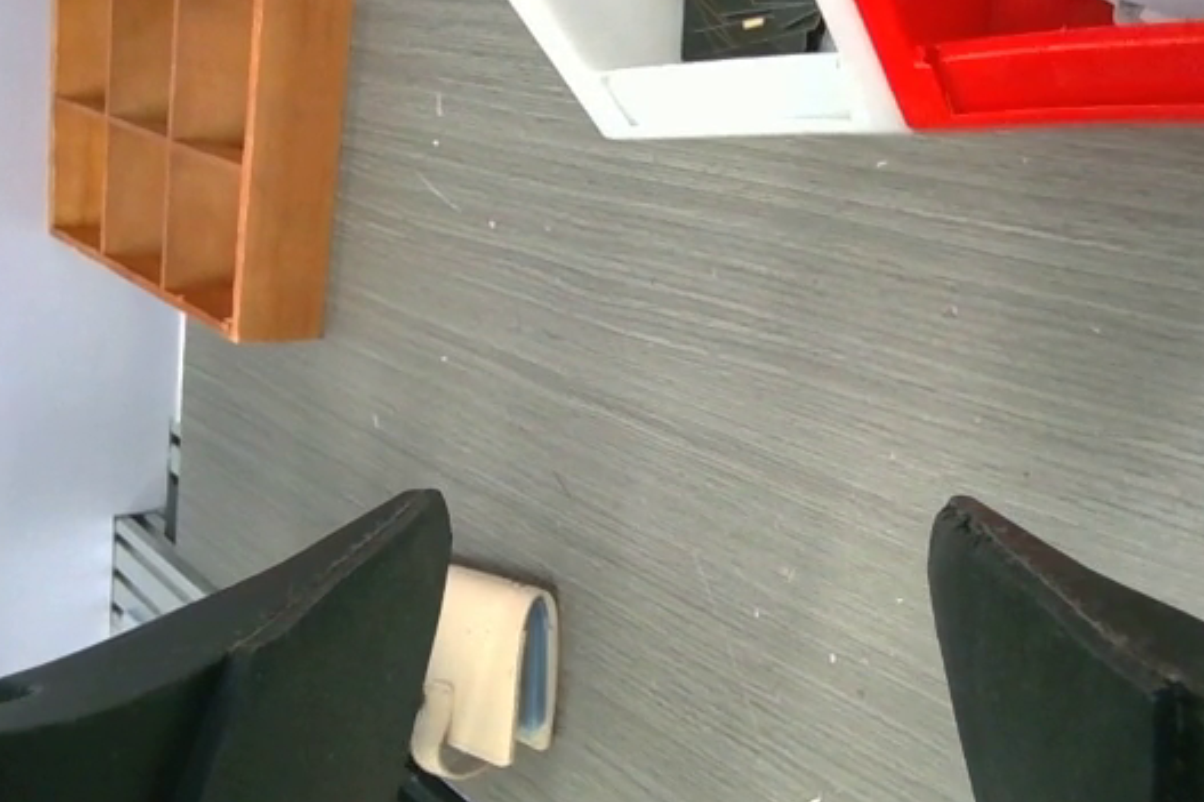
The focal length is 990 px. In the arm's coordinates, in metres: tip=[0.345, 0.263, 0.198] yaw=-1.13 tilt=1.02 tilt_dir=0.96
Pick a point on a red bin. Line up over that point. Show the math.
Red bin: at (1006, 51)
Going straight down, the gripper lands at: (1078, 437)
Error right in the picture ≈ -0.002 m
Error up in the picture ≈ 0.101 m
Picture right, in the arm's axes = (cos(yaw), sin(yaw)) = (cos(-1.13), sin(-1.13)) = (0.427, -0.904)
Picture up, in the arm's axes = (-sin(yaw), cos(yaw)) = (0.904, 0.427)
Move = error right × picture right + error up × picture up = -0.002 × (0.427, -0.904) + 0.101 × (0.904, 0.427) = (0.090, 0.045) m
Goal = tip + move = (0.345, 0.263) + (0.090, 0.045) = (0.435, 0.308) m
Length of the move = √(0.090² + 0.045²) = 0.101 m
Lined up before the move (within 0.02 m)? 0.101 ≥ 0.02, so no
